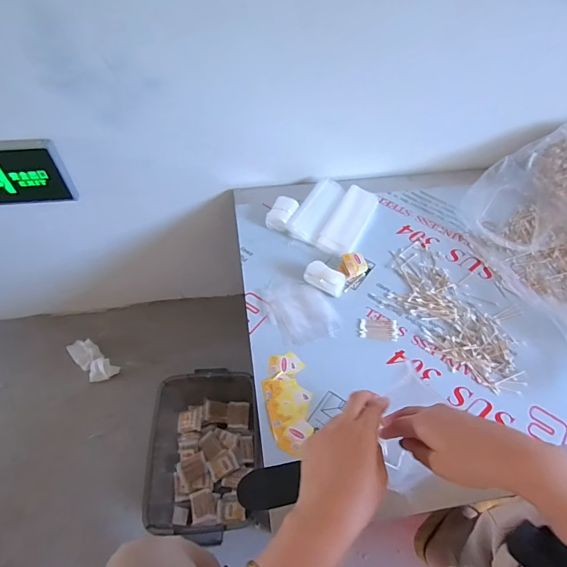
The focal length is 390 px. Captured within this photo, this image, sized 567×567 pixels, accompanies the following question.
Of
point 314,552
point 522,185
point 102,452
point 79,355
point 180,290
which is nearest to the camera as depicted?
point 314,552

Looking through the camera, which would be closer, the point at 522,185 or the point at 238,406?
the point at 522,185

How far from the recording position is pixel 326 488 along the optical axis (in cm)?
33.2

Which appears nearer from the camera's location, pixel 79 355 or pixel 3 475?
pixel 3 475

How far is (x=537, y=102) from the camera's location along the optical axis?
152.0 cm

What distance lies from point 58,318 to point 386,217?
1.057 m

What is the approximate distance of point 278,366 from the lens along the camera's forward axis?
0.733 meters

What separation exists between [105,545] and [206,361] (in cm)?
55.9

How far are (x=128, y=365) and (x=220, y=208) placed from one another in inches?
23.01

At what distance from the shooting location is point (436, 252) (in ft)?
2.915

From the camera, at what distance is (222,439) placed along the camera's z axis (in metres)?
1.063

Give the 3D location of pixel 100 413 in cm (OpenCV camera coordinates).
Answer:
(-52.5, 38.1, 114.0)

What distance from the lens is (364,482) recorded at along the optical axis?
13.20 inches

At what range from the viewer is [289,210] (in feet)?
3.019

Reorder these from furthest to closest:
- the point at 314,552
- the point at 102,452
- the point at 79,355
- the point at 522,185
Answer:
the point at 79,355, the point at 102,452, the point at 522,185, the point at 314,552

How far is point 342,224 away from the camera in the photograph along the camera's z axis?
36.43 inches

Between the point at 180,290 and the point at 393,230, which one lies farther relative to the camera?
the point at 180,290

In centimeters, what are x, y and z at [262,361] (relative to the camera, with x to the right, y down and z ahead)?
(-3.8, 15.1, 74.4)

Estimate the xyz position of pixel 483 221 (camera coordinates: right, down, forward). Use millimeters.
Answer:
(480, -145, 933)

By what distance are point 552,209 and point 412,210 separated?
31.9 centimetres

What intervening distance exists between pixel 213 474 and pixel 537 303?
85.9 cm

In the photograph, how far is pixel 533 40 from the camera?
1453mm

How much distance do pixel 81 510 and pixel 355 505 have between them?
3.017 ft
